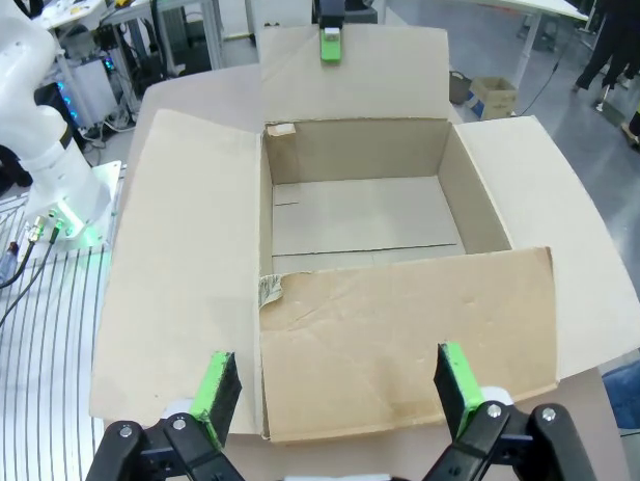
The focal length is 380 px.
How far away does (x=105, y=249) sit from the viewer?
628mm

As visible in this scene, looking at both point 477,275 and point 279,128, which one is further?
point 279,128

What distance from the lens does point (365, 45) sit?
1.353ft

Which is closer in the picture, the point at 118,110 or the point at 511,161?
the point at 511,161

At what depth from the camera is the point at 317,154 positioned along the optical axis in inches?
19.51

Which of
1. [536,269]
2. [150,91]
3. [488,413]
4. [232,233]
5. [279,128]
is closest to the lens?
[488,413]

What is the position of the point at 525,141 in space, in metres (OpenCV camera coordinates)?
(0.264, -0.128, 0.423)

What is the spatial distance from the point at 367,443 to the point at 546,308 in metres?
0.212

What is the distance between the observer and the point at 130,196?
32.6cm

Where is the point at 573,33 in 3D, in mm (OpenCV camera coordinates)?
(2775, -2295, 2996)

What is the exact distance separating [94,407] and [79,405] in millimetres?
358

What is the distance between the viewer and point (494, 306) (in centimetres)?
26.4

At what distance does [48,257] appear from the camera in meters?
0.622

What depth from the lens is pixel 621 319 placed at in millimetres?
281

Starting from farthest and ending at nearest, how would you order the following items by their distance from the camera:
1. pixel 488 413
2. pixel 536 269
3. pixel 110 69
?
1. pixel 110 69
2. pixel 536 269
3. pixel 488 413

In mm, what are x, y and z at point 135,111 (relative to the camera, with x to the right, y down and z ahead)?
(-1119, -787, 2000)

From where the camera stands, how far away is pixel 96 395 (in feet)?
0.733

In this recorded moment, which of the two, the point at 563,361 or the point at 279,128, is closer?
the point at 563,361

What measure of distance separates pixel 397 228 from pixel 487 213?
0.127 m

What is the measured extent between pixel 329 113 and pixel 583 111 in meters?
2.587

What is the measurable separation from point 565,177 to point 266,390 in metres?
0.408

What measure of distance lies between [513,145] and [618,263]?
194 millimetres

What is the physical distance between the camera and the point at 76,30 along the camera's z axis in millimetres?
1605
